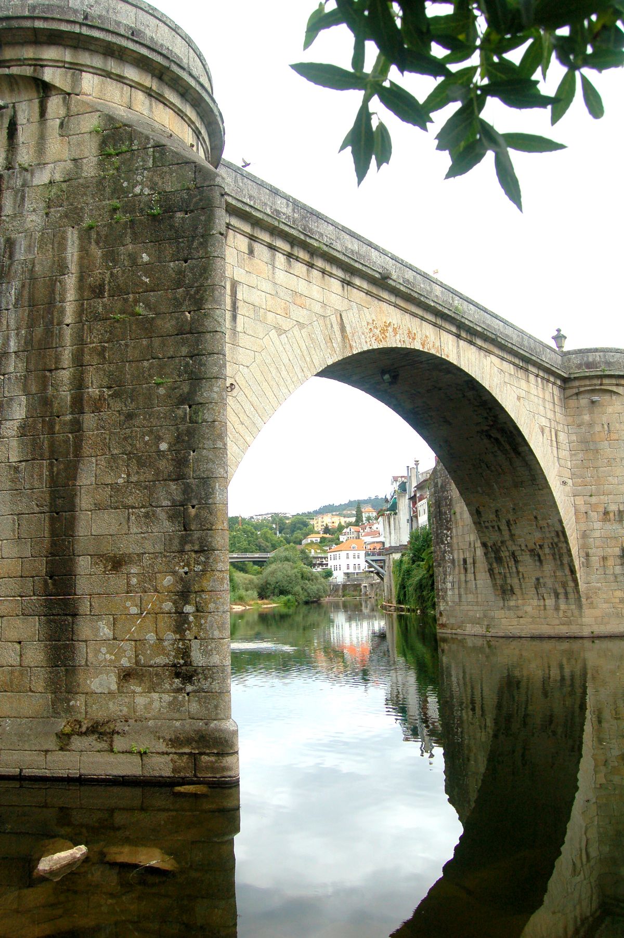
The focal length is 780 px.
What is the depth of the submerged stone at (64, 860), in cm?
403.1
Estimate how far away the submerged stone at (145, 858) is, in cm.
419.1
